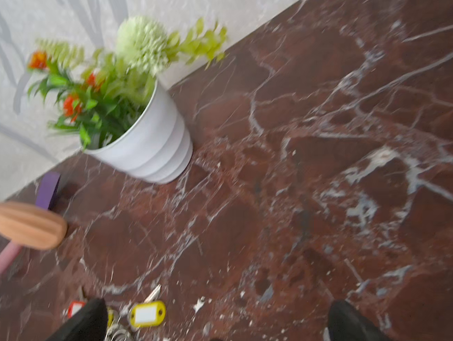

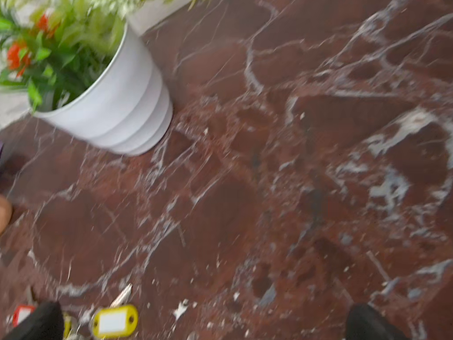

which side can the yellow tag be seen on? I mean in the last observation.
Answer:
left
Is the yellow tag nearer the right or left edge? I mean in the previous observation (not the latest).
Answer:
left
